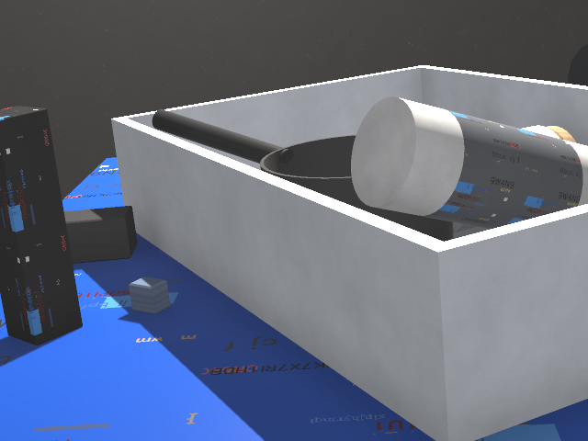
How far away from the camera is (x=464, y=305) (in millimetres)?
550

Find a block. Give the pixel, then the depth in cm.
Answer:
(101, 233), 96.4 cm

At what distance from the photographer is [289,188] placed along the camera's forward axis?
0.695m

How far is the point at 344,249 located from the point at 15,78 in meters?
2.784

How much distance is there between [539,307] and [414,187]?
12.0 centimetres

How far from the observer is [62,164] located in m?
3.310

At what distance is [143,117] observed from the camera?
3.466 ft

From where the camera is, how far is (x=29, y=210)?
75.7cm

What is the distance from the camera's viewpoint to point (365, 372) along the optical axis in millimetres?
642

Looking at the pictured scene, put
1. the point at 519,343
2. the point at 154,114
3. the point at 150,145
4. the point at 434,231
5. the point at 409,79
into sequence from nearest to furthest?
the point at 519,343
the point at 434,231
the point at 150,145
the point at 154,114
the point at 409,79

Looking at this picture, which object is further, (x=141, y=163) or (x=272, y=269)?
(x=141, y=163)

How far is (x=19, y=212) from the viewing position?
750 mm

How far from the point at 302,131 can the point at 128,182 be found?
0.221 meters

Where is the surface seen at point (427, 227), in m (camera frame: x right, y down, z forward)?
(0.113, 0.006, 0.833)

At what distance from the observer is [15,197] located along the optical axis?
746 mm

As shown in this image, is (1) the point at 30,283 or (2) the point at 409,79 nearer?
(1) the point at 30,283

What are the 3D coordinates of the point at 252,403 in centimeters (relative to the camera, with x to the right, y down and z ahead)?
(-2.7, 12.0, 64.7)

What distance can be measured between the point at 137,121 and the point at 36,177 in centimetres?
30.7
